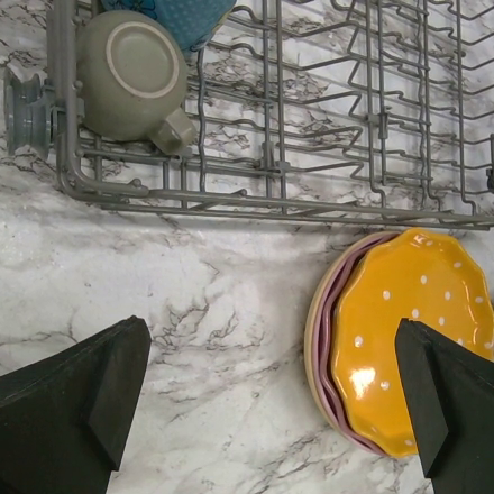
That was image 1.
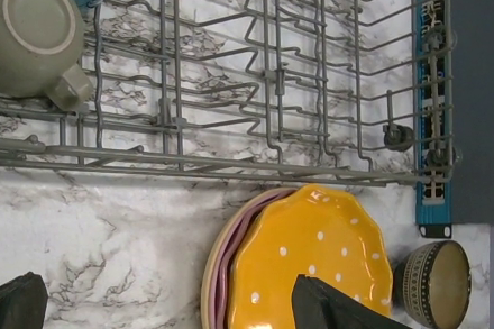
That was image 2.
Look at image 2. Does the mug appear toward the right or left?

Left

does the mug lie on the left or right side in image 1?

Left

